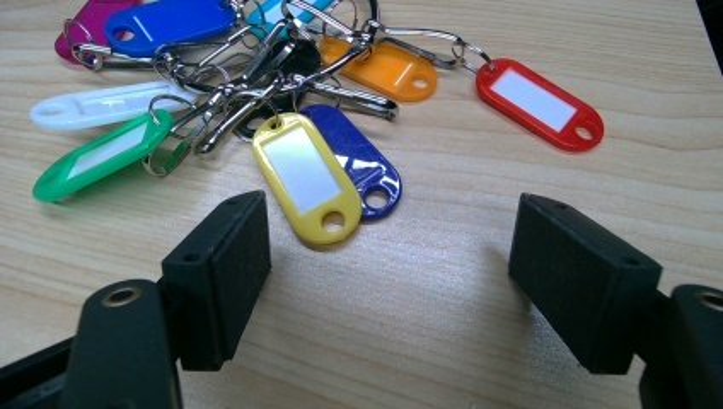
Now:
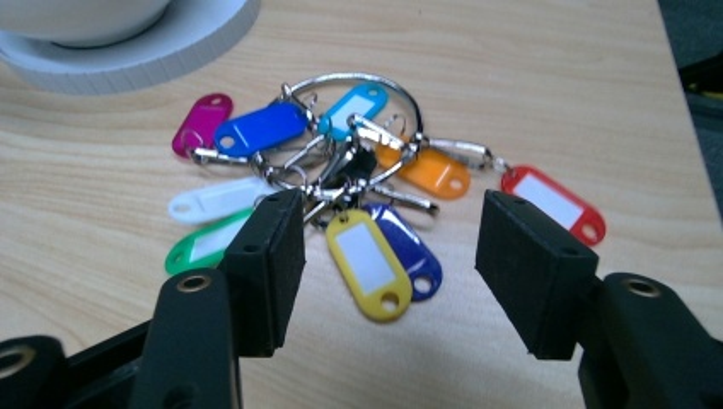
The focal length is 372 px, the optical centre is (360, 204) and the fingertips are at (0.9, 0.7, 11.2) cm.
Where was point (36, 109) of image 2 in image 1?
out of view
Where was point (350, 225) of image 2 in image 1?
[283, 132]
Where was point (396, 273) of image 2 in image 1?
[342, 188]
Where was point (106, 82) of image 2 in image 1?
out of view
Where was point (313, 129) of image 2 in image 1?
[238, 19]
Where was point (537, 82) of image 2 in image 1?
out of view
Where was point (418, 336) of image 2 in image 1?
[371, 263]
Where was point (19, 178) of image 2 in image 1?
out of view
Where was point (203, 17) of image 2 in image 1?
out of view
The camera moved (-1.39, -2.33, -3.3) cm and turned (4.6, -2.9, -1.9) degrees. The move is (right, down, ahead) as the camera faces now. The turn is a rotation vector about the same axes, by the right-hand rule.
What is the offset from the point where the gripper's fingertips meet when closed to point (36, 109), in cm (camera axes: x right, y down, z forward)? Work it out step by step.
Same point in image 1: out of view, so can't triangulate
Estimated depth ~ 20.6 cm
Right of the camera ~ -18.1 cm
Down from the camera ~ -5.3 cm
Offset = (right, down, depth) - fingertips = (-18.1, -5.3, 20.6) - (0.9, 0.7, 11.2) = (-19.0, -6.0, 9.4) cm
Would the fingertips close on that exact spot? no
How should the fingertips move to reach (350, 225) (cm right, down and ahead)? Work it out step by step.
Same point in image 1: (283, 132)
Lens distortion: small
Corrected for the turn = (283, 132) rotated by (-4.6, 2.9, 1.9) degrees = (305, 161)
Parallax in y = 161 - 225 = -64 px
Pixels from centre = 161 - 204 = -43 px
Depth = (focal length * move down - pixels from centre * move ahead) / parallax = (372 * (-2.33) - (-43) * (-3.3)) / (-64) = (-866.76 - 141.9) / (-64) = -1008.66 / (-64) = 15.8 cm
Right of the camera = (x - centre x) * depth / focal length = (350 - 360) * 15.8 / 372 = -0.4 cm
Down from the camera = (y - centre y) * depth / focal length = (225 - 204) * 15.8 / 372 = 0.9 cm
Offset = (right, down, depth) - fingertips = (-0.4, 0.9, 15.8) - (0.9, 0.7, 11.2) = (-1.3, 0.2, 4.6) cm
Would the fingertips close on that exact spot? no
